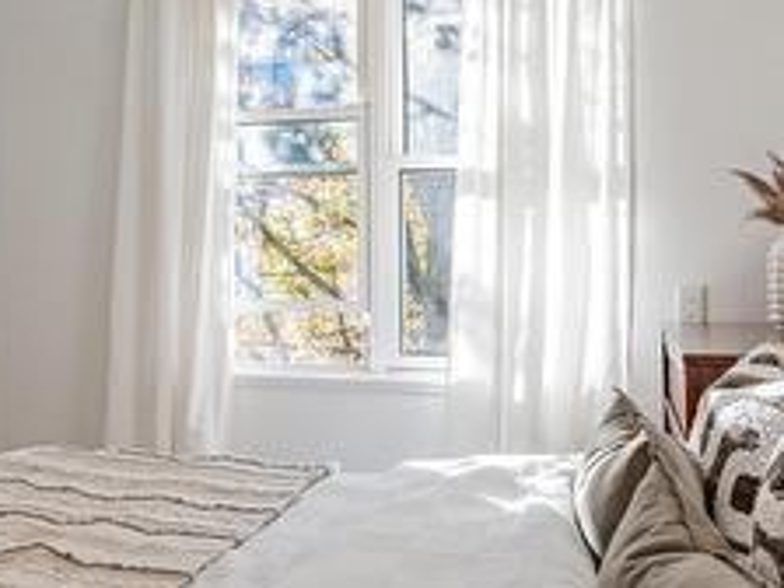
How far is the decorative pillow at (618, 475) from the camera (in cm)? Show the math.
Opposite edges: (622, 390), (594, 561)
Physical span ≈ 25.7 cm
Span in pixels = √((622 − 594)² + (561 − 390)²) = 173 px
Focal length ≈ 980 px
Distance = focal length × physical span ÷ span in pixels = 980 × 25.7 ÷ 173 = 145.6 cm
